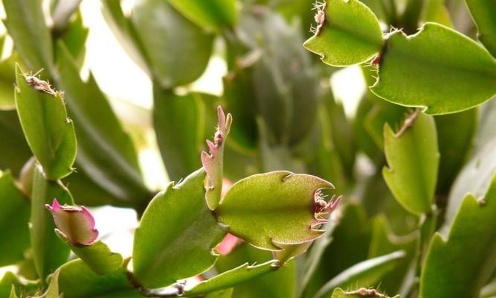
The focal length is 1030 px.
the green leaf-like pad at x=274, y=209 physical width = 2.1 centimetres
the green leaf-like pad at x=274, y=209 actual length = 3.3 centimetres
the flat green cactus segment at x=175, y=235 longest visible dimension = 3.5 centimetres
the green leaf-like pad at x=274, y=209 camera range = 28.3 centimetres
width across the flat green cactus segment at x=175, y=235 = 2.4 centimetres
